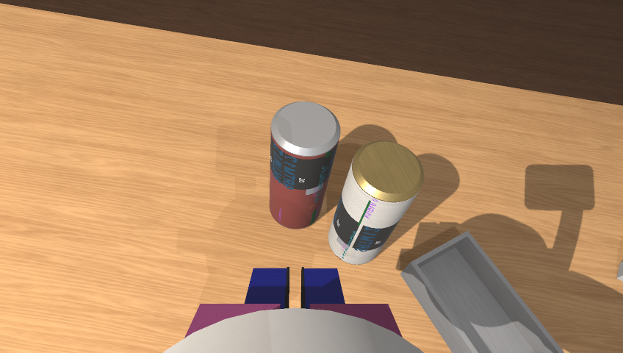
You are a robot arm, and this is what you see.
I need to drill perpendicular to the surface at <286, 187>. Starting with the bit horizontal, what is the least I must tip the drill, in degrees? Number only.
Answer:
0
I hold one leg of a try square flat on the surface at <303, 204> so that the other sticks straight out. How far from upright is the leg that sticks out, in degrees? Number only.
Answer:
90
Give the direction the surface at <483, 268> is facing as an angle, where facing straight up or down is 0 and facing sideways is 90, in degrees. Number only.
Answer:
90
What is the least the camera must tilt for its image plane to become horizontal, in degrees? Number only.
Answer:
33
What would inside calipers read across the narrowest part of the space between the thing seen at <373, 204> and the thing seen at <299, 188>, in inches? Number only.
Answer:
0.6
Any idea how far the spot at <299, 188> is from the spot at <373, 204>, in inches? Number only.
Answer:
2.8
